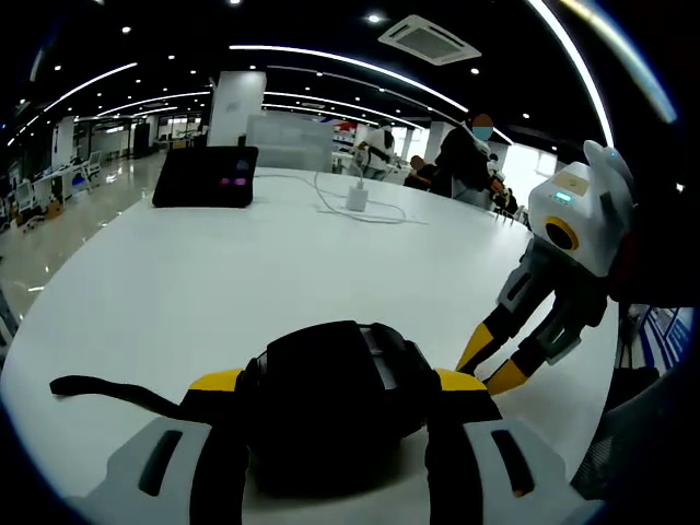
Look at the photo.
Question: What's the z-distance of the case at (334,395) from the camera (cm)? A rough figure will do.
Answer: Looks like 7 cm.

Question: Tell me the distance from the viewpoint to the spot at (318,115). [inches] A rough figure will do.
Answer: Maybe 200 in.

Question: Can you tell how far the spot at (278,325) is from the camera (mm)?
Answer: 192 mm, roughly.

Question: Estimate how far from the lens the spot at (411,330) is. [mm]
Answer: It's 218 mm away.

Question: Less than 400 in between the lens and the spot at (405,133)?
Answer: yes

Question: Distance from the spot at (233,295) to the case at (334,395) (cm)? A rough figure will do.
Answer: ~18 cm

